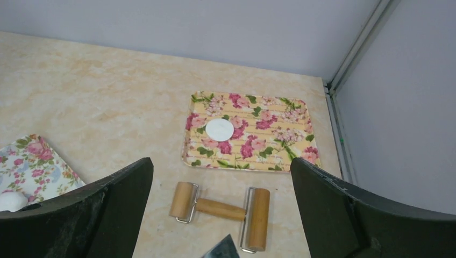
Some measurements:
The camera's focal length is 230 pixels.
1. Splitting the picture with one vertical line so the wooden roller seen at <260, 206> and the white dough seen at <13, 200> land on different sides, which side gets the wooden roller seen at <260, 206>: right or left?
right
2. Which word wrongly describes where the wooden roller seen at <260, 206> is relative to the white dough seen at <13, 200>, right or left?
left
